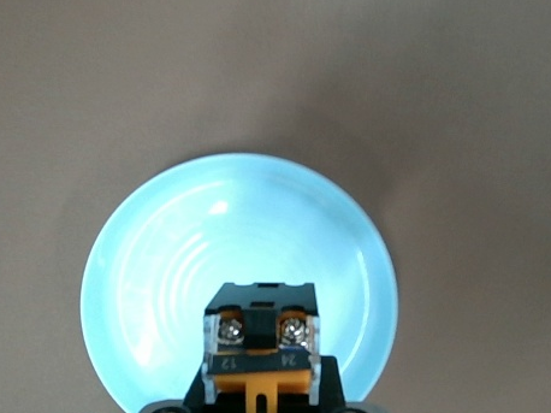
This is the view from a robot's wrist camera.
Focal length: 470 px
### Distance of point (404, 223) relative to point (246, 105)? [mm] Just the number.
120

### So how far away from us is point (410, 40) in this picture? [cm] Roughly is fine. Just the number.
27

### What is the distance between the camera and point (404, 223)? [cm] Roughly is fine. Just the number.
29

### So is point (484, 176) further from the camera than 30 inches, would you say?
nope

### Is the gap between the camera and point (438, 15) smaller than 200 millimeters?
nope

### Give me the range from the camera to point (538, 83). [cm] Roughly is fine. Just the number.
28

